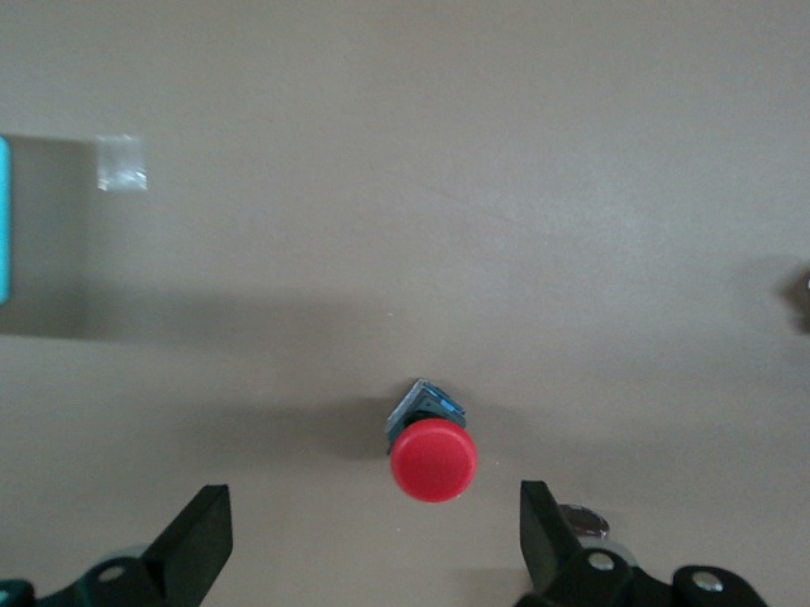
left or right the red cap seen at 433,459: Right
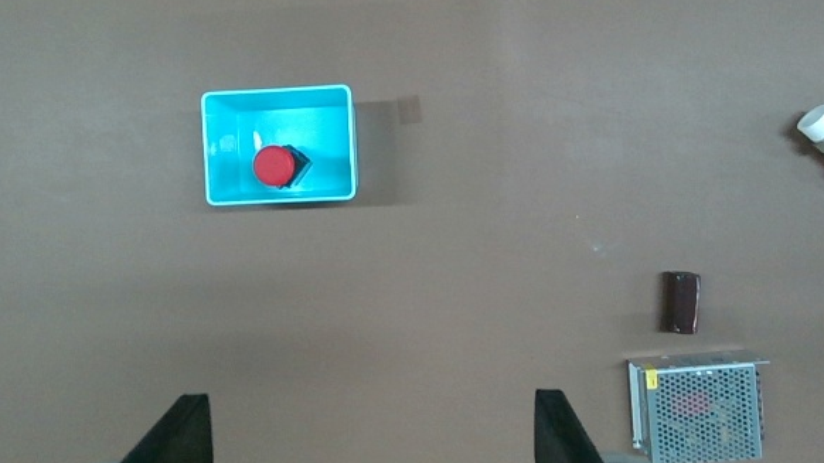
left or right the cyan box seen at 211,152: Left
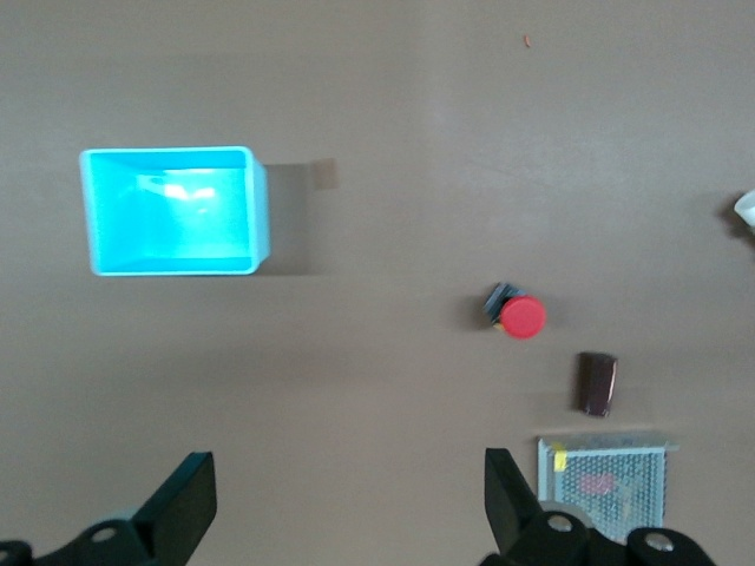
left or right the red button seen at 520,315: Right
